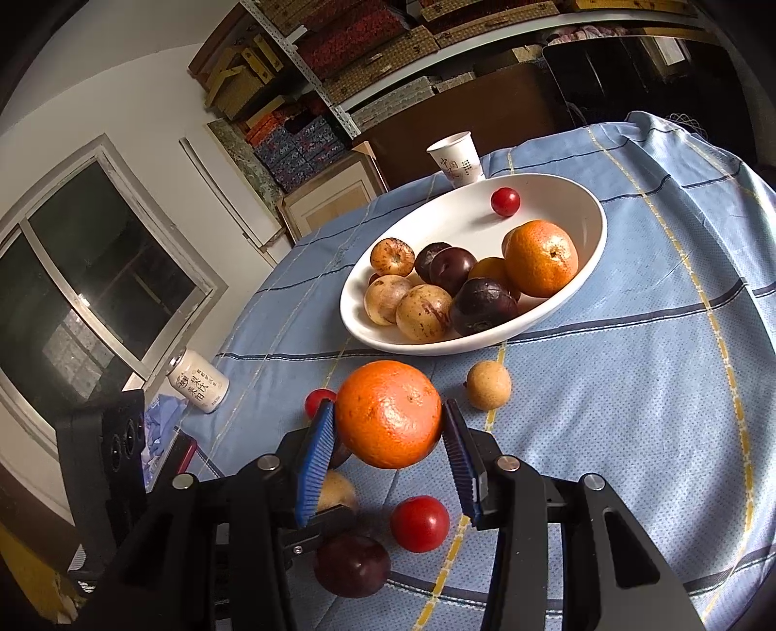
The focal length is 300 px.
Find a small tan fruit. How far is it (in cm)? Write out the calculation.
Pixel: (488, 386)
Endpoints: (482, 361), (494, 408)
Apparent span = sqrt((494 - 482)^2 + (408 - 361)^2) = 49 px
Real span ≈ 2.7 cm
Depth = focal length * real span / apparent span = 300 * 2.7 / 49 = 16.5 cm
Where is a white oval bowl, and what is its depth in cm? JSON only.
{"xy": [354, 316], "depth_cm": 26.6}
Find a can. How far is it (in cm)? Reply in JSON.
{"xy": [197, 384], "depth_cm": 34.4}
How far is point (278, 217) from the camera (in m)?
1.569
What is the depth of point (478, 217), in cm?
31.8
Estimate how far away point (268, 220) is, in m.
1.521
